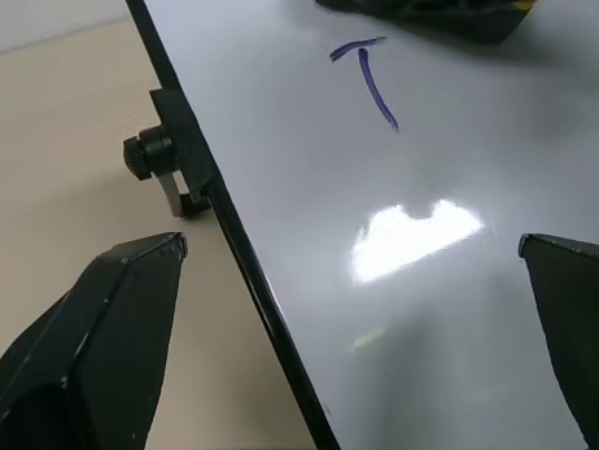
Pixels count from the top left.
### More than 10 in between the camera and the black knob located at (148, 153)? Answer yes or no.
No.

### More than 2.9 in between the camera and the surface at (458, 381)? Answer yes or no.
Yes.

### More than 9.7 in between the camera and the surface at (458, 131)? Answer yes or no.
No.

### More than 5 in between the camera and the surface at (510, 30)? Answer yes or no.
Yes.

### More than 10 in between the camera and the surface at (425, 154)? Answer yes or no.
No.

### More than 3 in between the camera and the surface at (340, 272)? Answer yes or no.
Yes.

